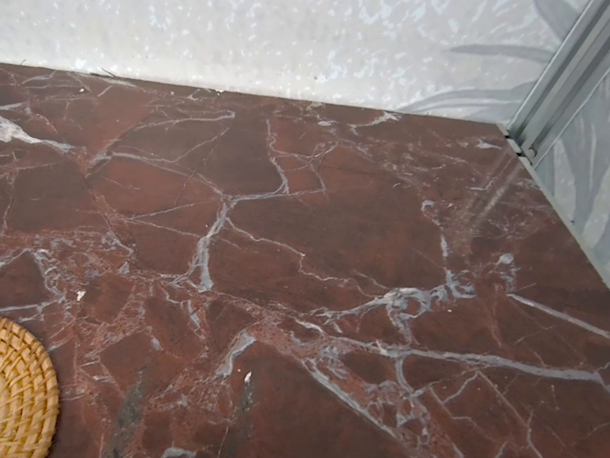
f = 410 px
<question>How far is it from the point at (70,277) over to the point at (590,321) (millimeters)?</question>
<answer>Approximately 319mm.</answer>
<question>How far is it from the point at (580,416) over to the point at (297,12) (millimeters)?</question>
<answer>Approximately 361mm.</answer>
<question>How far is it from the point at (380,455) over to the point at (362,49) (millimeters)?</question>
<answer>Approximately 361mm.</answer>
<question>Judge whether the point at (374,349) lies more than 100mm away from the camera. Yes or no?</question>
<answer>Yes.</answer>
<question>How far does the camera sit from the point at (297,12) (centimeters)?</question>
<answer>Approximately 40.9cm.</answer>
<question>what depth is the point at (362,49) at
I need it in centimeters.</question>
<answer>Approximately 44.0cm.</answer>
